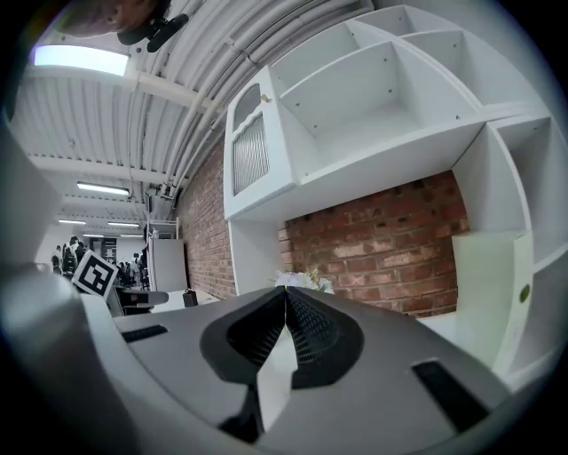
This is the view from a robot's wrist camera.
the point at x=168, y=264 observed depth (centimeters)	176.7
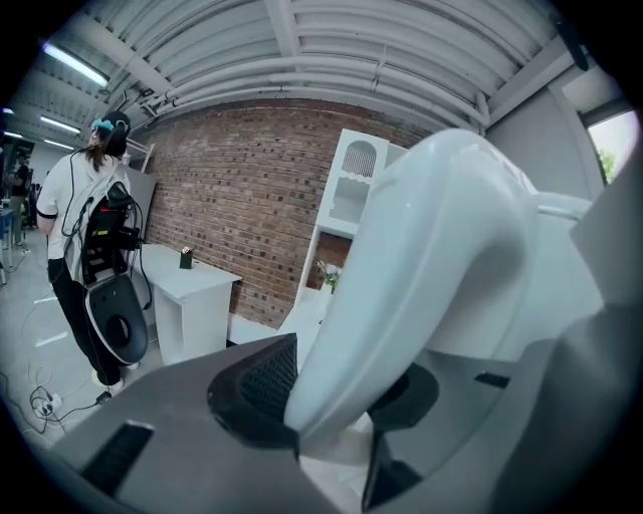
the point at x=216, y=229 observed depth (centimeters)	125.7
